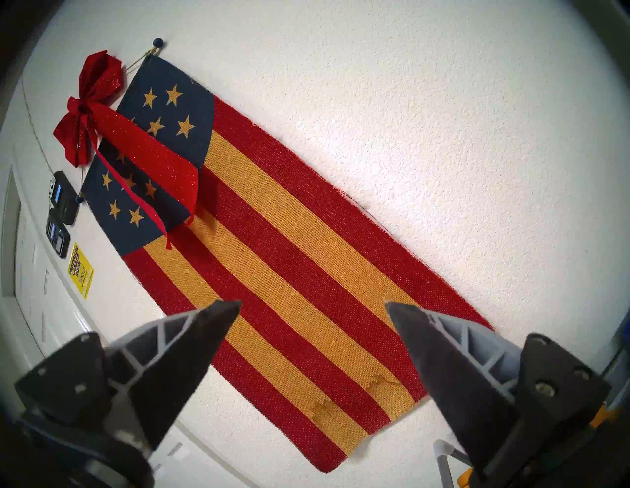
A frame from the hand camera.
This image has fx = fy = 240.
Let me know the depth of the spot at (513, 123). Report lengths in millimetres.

About 255 millimetres

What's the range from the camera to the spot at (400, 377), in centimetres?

About 31.4 centimetres

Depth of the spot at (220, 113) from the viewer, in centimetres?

About 33.5 centimetres

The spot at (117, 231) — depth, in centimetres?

About 40.7 centimetres

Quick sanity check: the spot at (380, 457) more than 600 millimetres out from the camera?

No

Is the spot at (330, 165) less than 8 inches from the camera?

No

